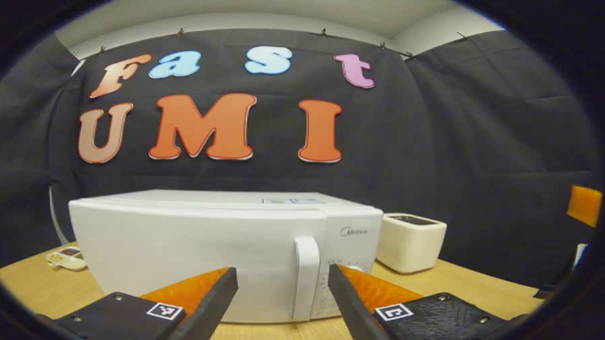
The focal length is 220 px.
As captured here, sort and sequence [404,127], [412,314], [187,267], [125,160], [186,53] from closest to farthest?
1. [412,314]
2. [187,267]
3. [125,160]
4. [186,53]
5. [404,127]

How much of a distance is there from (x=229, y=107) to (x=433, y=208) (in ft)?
3.573

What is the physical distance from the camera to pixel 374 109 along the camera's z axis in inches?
36.64

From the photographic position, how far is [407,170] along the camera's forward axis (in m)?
0.926

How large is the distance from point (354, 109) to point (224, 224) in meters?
0.844

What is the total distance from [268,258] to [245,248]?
3.0cm

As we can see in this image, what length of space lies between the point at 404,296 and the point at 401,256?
0.438 m

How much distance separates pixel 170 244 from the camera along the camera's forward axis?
194 mm

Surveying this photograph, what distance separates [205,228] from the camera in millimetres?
204

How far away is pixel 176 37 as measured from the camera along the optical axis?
0.765 m

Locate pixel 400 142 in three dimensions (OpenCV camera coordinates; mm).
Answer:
(472, -154, 940)

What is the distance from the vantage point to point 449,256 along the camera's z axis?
0.683m

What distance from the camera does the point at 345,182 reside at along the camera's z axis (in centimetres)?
83.3

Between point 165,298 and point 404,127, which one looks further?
point 404,127

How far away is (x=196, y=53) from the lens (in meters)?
0.758

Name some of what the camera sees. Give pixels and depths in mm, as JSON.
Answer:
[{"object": "boxy white microwave oven", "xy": [195, 255], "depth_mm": 200}]

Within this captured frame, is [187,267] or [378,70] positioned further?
[378,70]

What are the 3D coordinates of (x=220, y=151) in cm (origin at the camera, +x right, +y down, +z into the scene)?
(-28.1, -7.5, 70.2)
